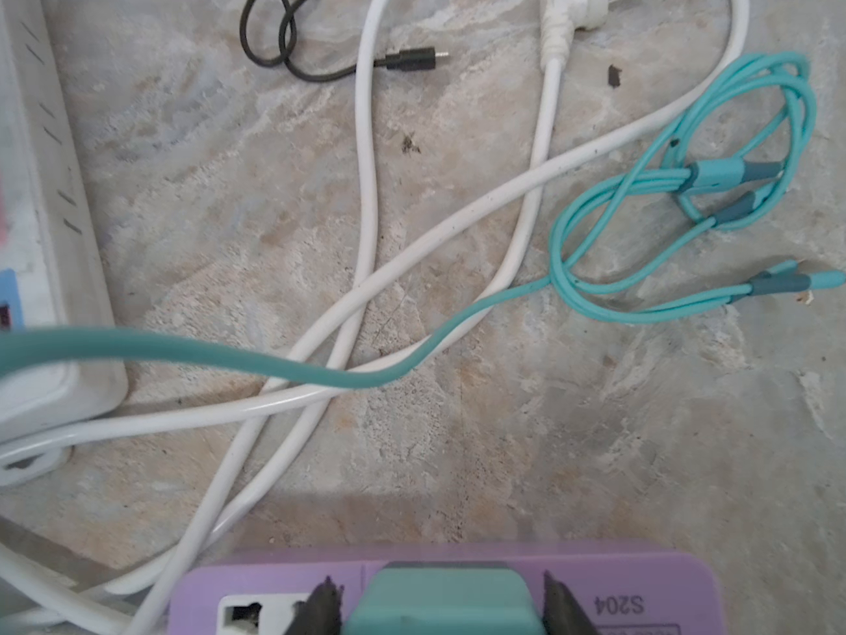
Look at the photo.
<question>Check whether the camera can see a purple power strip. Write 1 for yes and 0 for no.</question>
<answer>1</answer>
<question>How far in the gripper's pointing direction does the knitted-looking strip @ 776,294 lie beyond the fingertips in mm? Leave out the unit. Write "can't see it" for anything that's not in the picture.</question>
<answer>can't see it</answer>
